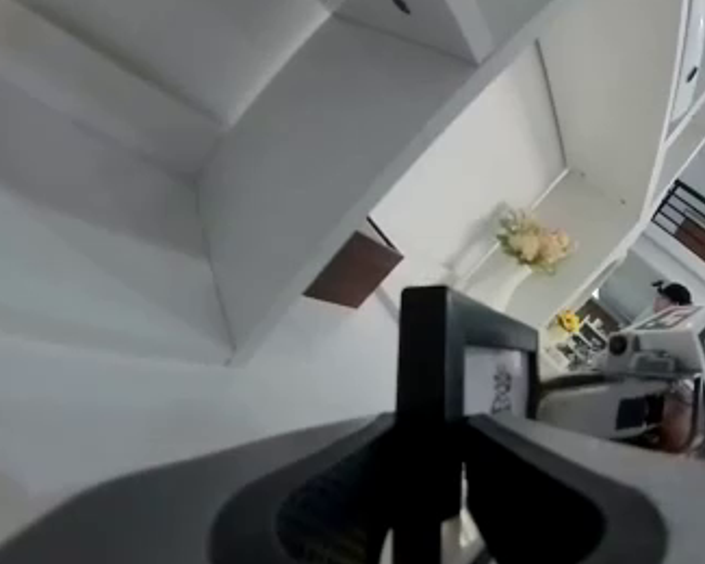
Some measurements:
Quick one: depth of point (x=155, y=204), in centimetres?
28.1
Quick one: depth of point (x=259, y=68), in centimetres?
32.0
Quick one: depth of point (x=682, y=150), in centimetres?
50.0
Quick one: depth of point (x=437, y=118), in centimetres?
16.1
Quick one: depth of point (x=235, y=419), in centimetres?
19.9
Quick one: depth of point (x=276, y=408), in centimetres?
22.7
